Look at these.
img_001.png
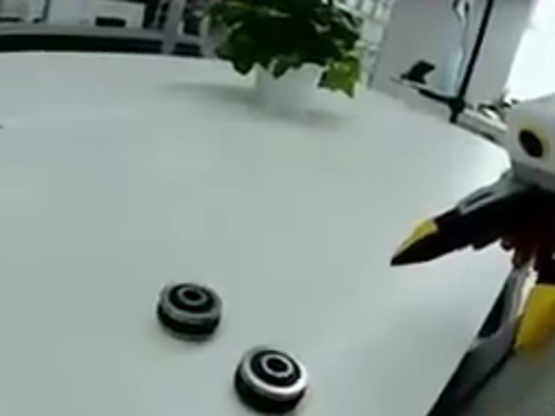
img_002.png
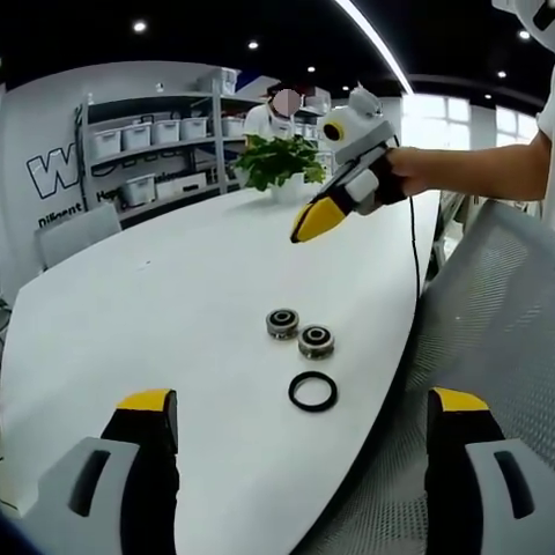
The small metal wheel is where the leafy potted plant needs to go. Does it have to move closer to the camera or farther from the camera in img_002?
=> Closer
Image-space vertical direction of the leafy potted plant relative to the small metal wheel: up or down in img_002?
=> Up
